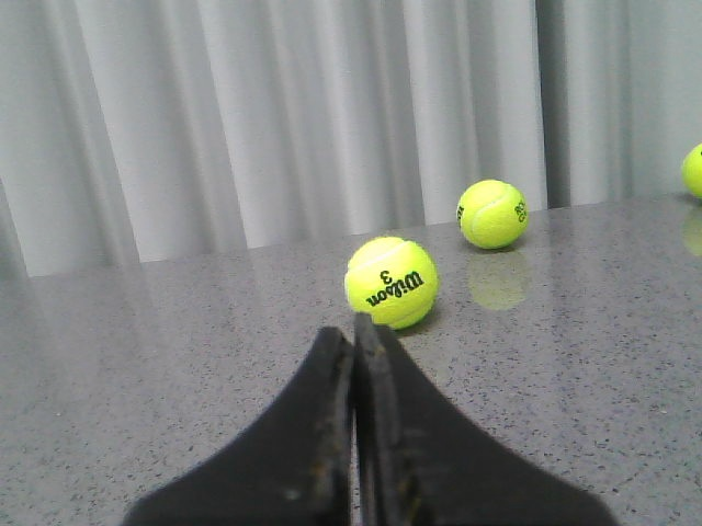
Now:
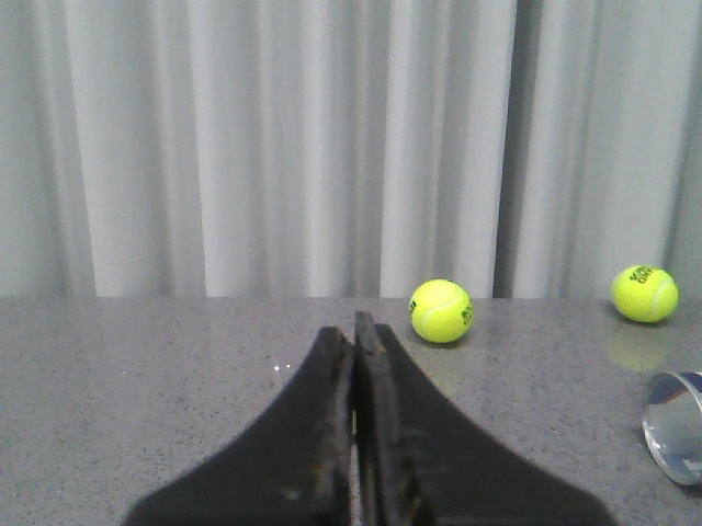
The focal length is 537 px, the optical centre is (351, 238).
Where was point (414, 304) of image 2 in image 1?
[461, 209]
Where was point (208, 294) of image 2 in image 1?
[249, 243]
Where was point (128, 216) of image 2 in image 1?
[159, 174]
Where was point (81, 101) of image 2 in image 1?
[96, 59]
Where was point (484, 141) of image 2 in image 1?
[516, 36]
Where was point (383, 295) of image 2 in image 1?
[428, 222]
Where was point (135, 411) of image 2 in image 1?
[180, 340]
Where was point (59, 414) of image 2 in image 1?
[105, 351]
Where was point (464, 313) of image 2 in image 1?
[518, 209]
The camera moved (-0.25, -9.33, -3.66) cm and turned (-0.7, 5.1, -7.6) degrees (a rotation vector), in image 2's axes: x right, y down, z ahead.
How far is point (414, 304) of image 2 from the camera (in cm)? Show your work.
Match in image 1: (461, 209)
Lens distortion: small
Corrected for the turn = (461, 209) rotated by (0.7, -5.1, 7.6) degrees = (415, 214)
Disparity in y = 214 - 304 = -90 px
Pixels from centre = 214 - 238 = -24 px
Depth = (focal length * move down - pixels from centre * move ahead) / disparity = (537 * (-9.33) - (-24) * (-3.66)) / (-90) = (-5010.21 - 87.84) / (-90) = -5098.05 / (-90) = 56.6 cm
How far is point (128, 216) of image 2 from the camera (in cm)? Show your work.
Match in image 1: (159, 174)
Lens distortion: small
Corrected for the turn = (159, 174) rotated by (0.7, -5.1, 7.6) degrees = (114, 136)
Disparity in y = 136 - 216 = -80 px
Pixels from centre = 136 - 238 = -102 px
Depth = (focal length * move down - pixels from centre * move ahead) / disparity = (537 * (-9.33) - (-102) * (-3.66)) / (-80) = (-5010.21 - 373.32) / (-80) = -5383.53 / (-80) = 67.3 cm
